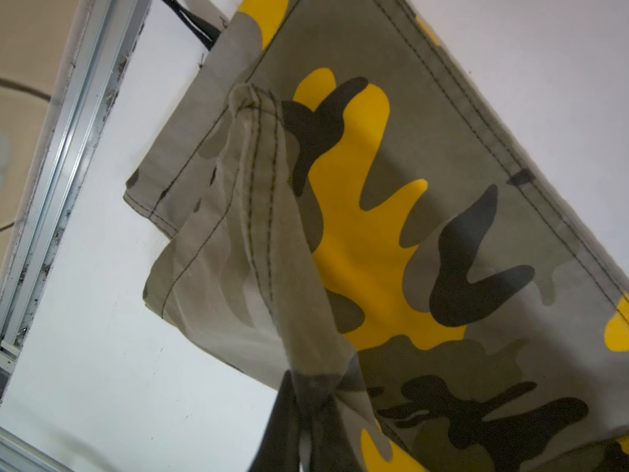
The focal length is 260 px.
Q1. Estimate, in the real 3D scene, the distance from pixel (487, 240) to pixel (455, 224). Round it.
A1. ~0.02 meters

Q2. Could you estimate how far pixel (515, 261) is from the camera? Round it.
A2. ~0.17 meters

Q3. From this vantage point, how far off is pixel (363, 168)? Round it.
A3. ~0.16 meters

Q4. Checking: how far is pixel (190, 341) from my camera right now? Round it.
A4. ~0.21 meters

